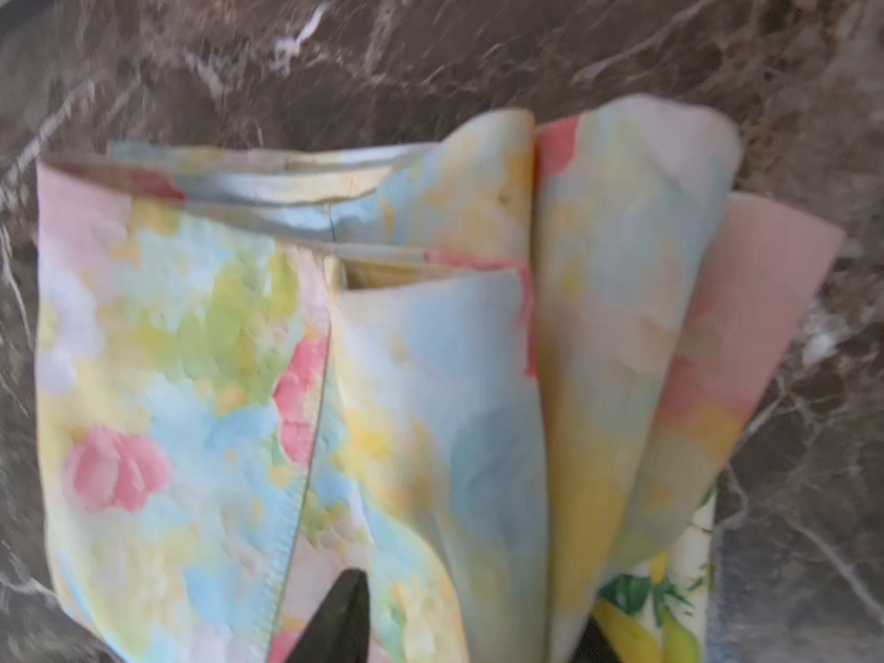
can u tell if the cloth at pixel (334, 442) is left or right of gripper Left
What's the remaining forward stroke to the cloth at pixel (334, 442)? 0.040 m
